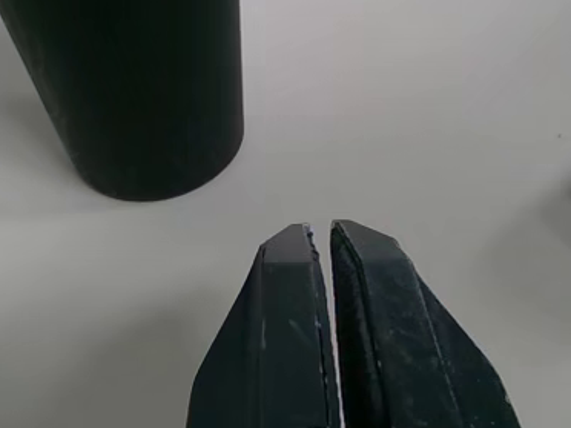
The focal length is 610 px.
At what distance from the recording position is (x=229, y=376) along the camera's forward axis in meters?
0.066

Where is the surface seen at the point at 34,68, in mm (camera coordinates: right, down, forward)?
(-69, -40, 164)

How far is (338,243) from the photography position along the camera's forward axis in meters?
0.088

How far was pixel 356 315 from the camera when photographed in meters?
0.074

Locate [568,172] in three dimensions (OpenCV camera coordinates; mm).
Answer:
(89, -13, 193)

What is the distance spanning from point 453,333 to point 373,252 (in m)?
0.016

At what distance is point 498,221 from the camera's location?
0.591 ft

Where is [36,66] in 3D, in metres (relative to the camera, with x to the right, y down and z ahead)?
(-0.068, -0.040, 0.162)

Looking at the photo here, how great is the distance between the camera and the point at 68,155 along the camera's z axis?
0.639 ft

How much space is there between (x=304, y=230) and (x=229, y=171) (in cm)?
11.2

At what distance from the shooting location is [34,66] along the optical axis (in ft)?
0.535

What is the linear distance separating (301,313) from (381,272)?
0.013 metres

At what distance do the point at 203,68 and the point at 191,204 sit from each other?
0.043 m

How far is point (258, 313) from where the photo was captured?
7.1 centimetres

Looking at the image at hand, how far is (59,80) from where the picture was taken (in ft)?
0.533

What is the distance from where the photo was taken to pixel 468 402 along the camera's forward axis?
0.063m
